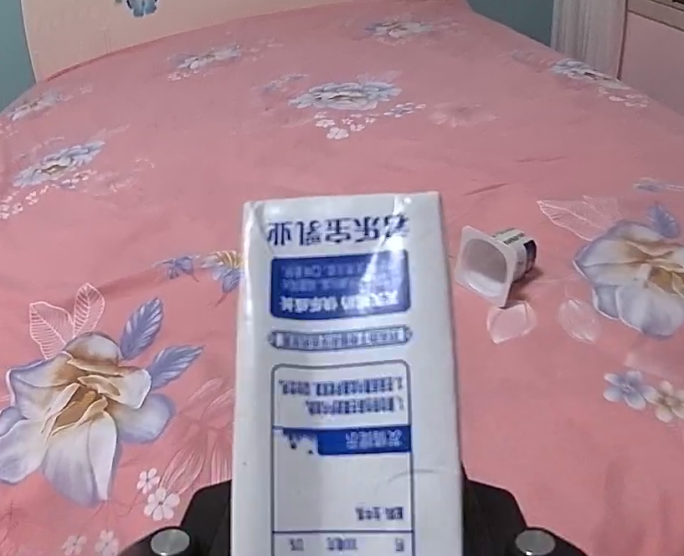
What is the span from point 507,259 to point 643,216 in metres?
0.258

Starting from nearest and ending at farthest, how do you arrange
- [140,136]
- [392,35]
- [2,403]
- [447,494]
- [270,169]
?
[447,494], [2,403], [270,169], [140,136], [392,35]

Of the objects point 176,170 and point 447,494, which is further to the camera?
point 176,170

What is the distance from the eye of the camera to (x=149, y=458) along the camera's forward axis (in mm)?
352

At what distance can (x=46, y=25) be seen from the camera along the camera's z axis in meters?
1.682

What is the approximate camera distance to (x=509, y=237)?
1.538 feet

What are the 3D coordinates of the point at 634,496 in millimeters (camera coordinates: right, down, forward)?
(194, 142, 277)

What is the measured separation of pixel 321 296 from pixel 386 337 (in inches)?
0.51

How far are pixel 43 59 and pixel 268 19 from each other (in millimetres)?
969

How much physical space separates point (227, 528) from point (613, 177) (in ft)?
2.341

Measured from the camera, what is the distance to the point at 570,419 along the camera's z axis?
33.8 centimetres

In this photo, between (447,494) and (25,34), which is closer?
(447,494)

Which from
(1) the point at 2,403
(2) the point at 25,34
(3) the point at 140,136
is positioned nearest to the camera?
(1) the point at 2,403

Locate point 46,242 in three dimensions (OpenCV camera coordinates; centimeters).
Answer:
(-42.6, -5.9, 65.2)

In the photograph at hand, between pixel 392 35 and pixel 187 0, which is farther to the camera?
pixel 187 0

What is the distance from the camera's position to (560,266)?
0.503 meters

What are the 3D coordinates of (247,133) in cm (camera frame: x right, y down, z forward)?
(-16.7, -25.7, 87.5)

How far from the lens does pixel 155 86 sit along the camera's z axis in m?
1.272

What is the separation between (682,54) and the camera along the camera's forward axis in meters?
1.426

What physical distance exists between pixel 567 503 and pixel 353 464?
27.7 cm

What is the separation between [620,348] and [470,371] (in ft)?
0.453

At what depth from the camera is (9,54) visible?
1741mm

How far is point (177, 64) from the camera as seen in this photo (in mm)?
1447
